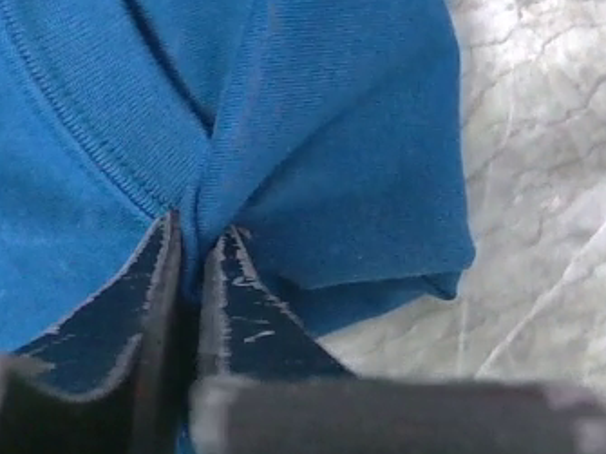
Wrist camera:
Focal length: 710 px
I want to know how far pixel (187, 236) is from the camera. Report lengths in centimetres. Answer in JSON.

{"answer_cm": 12.9}

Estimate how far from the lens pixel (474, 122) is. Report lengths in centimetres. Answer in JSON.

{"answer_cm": 16.2}

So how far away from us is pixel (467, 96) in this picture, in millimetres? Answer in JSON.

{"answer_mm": 161}

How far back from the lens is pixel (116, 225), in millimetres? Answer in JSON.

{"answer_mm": 140}

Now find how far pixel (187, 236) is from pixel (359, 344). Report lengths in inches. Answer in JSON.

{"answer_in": 2.4}

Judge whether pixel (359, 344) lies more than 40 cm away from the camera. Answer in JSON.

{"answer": false}

